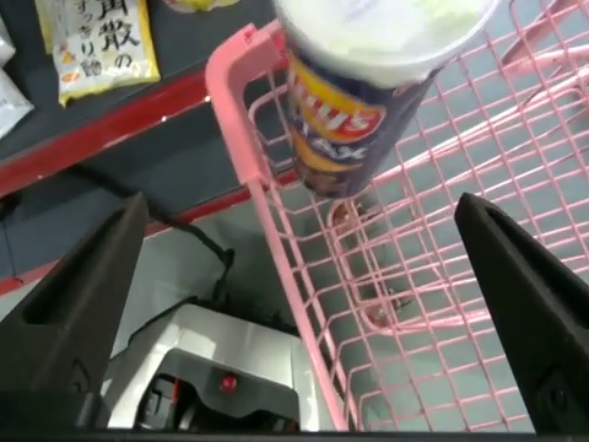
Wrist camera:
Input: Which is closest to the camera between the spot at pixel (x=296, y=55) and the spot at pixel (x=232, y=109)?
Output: spot at pixel (x=296, y=55)
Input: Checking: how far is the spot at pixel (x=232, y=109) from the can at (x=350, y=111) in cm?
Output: 9.2
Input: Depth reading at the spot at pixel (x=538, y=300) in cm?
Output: 9.0
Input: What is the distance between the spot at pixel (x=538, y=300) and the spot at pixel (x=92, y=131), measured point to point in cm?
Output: 52.1
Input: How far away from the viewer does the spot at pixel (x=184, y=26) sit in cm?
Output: 46.1
